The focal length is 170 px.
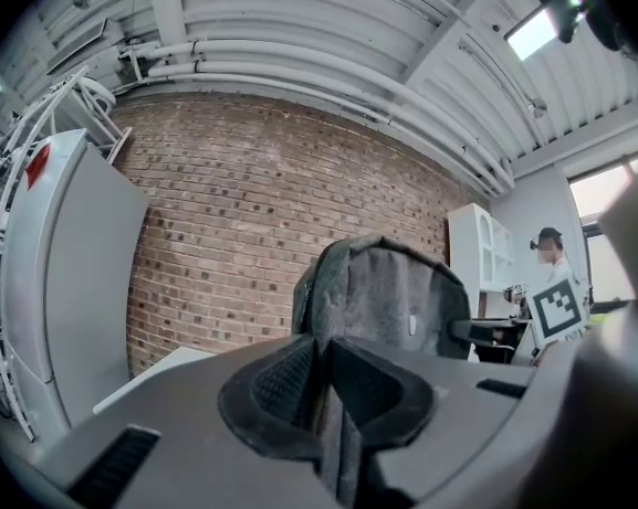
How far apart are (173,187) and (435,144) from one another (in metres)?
2.115

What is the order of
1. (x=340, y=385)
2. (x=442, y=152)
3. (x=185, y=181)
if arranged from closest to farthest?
(x=340, y=385) → (x=185, y=181) → (x=442, y=152)

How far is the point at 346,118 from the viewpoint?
3.847 feet

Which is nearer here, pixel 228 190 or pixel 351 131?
pixel 228 190

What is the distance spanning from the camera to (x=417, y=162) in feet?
4.327

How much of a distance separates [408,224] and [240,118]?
1.463 metres

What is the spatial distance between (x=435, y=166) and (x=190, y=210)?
83.52 inches

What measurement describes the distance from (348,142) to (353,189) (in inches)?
16.58

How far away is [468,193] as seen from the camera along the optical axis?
5.022ft

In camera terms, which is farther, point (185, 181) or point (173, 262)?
point (185, 181)

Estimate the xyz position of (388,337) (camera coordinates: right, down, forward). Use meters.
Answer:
(0.065, 0.078, 0.140)

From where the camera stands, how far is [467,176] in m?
1.488

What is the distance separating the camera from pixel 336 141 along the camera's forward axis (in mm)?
1100

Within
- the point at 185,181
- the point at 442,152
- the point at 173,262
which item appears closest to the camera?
the point at 173,262

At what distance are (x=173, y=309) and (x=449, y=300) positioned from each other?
43.59 inches

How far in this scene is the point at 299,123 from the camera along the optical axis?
41.11 inches

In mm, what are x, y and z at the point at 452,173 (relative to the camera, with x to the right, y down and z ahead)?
(1521, -918, 1488)

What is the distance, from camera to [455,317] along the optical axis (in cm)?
18.9

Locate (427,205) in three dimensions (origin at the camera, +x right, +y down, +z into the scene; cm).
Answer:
(93.0, -41.8, 125.7)

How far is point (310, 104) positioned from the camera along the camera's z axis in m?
1.097

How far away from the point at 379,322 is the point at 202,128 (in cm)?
145.4

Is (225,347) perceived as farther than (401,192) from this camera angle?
No

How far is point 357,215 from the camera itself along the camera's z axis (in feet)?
3.438
